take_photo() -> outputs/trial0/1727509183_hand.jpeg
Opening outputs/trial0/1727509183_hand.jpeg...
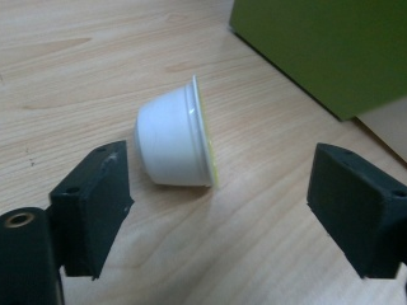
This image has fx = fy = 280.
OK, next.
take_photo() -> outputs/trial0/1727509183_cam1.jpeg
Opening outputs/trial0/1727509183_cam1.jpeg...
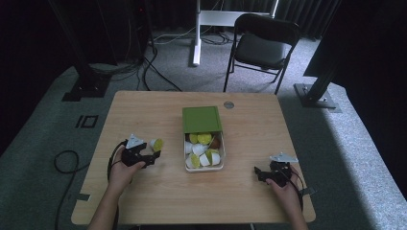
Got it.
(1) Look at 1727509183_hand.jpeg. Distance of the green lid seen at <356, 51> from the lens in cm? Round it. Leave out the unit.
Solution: 15
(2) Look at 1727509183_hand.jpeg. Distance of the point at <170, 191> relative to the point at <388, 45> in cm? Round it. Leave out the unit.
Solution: 13
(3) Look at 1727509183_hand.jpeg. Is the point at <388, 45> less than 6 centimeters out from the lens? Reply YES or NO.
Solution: NO.
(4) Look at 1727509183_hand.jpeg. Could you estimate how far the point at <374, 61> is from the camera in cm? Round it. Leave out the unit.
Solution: 15
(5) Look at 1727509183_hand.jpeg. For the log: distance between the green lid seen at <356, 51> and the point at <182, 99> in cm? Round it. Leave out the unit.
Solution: 11
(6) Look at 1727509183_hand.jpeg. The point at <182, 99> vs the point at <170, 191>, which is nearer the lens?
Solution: point at <182, 99>
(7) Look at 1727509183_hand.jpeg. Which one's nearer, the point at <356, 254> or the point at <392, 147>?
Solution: point at <356, 254>
